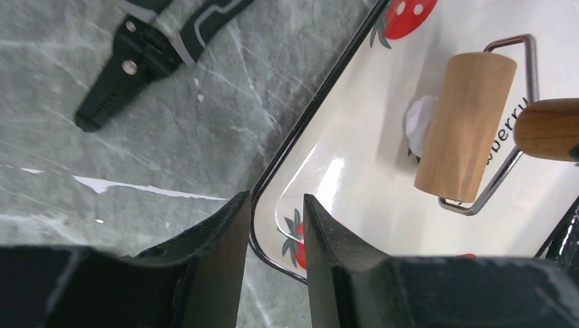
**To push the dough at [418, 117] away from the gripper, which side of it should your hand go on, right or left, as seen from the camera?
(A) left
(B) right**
A

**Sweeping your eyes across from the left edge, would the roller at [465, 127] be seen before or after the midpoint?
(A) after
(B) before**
A

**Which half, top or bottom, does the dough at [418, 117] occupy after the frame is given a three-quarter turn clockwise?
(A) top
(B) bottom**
A

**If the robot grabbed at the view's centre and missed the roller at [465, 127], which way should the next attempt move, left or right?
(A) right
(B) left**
A

